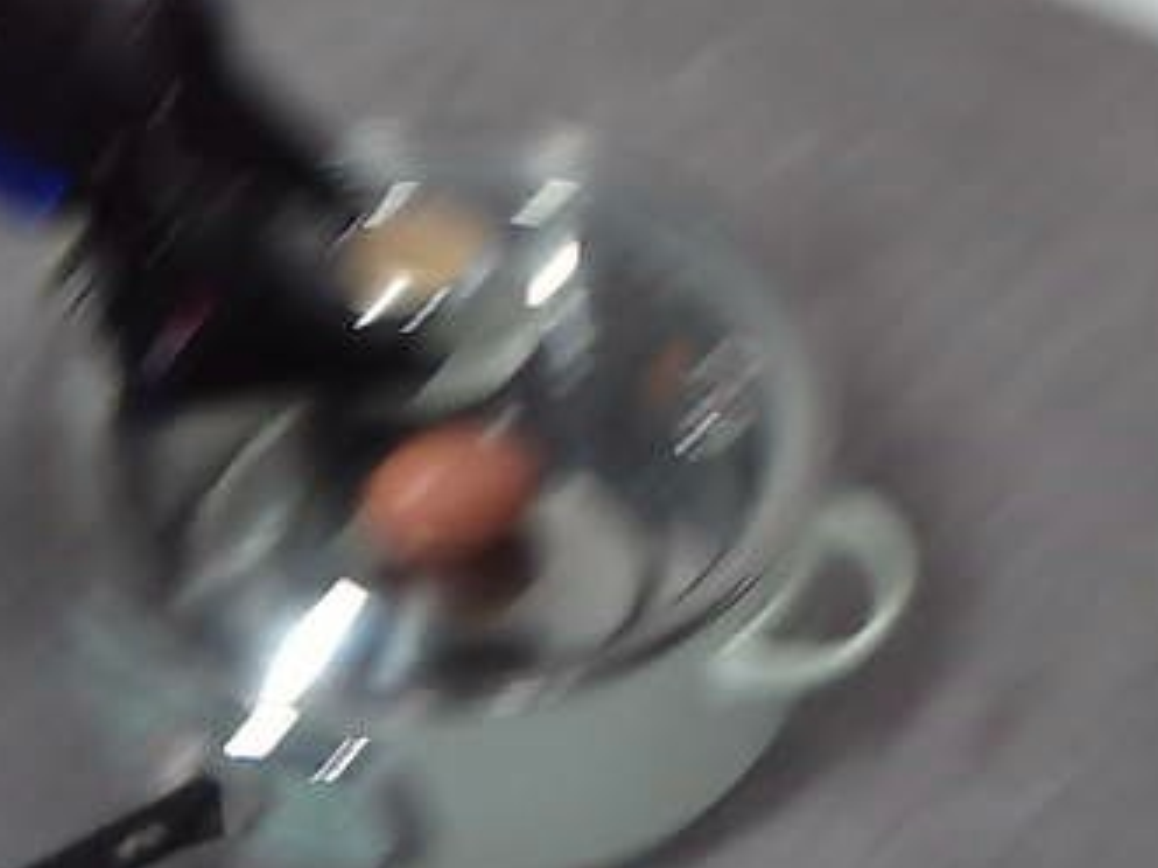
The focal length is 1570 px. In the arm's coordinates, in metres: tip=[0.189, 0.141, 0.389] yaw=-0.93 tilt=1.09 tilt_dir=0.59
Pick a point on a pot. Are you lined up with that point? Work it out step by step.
Pot: at (537, 771)
Spot straight below the gripper: below the picture
Offset right in the picture ~ -0.027 m
Offset up in the picture ~ 0.170 m
Picture right, in the arm's axes = (cos(yaw), sin(yaw)) = (cos(-0.93), sin(-0.93)) = (0.598, -0.802)
Picture up, in the arm's axes = (-sin(yaw), cos(yaw)) = (0.802, 0.598)
Move = offset right * picture right + offset up * picture up = -0.027 * (0.598, -0.802) + 0.170 * (0.802, 0.598) = (0.120, 0.123) m
Target = tip + move = (0.189, 0.141) + (0.120, 0.123) = (0.309, 0.264) m
Distance to move = sqrt(0.120**2 + 0.123**2) = 0.172 m
Lined up (within 0.02 m)? 0.172 >= 0.02, so no
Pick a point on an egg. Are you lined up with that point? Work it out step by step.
Egg: at (446, 498)
Spot straight below the gripper: below the picture
Offset right in the picture ~ -0.067 m
Offset up in the picture ~ 0.281 m
Picture right, in the arm's axes = (cos(yaw), sin(yaw)) = (cos(-0.93), sin(-0.93)) = (0.598, -0.802)
Picture up, in the arm's axes = (-sin(yaw), cos(yaw)) = (0.802, 0.598)
Move = offset right * picture right + offset up * picture up = -0.067 * (0.598, -0.802) + 0.281 * (0.802, 0.598) = (0.185, 0.222) m
Target = tip + move = (0.189, 0.141) + (0.185, 0.222) = (0.374, 0.363) m
Distance to move = sqrt(0.185**2 + 0.222**2) = 0.289 m
Lined up (within 0.02 m)? 0.289 >= 0.02, so no
